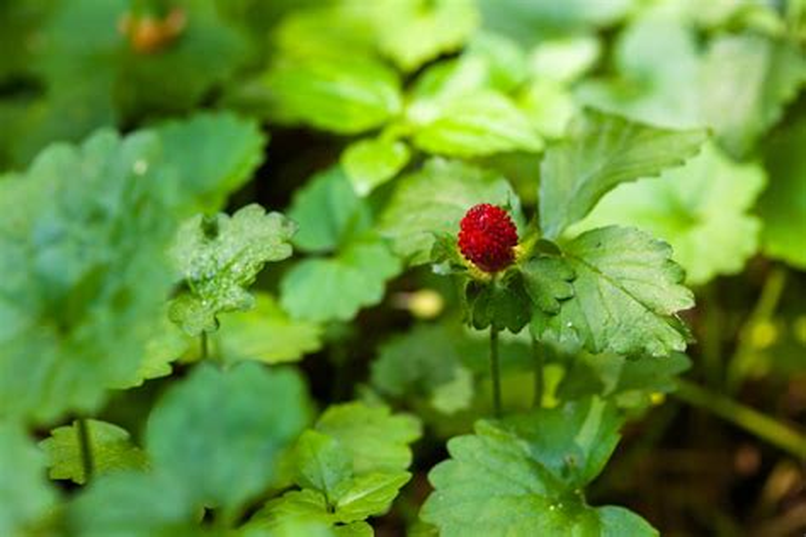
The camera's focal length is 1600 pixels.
Euclidean distance the green stem at [752, 325] to the trifoliate leaf at [692, 213] (m): 0.040
the mock strawberry fruit at [488, 237] ↔ pixel [172, 75] distance (m): 0.138
front-most of the mock strawberry fruit at [488, 237], the trifoliate leaf at [692, 213]: mock strawberry fruit
depth of pixel [708, 434] (m): 0.361
range to pixel [359, 235] (m): 0.320
the green stem at [752, 325] distance to camera (m): 0.363
pixel [172, 75] z-depth (m): 0.370
depth to pixel [28, 189] (m): 0.242
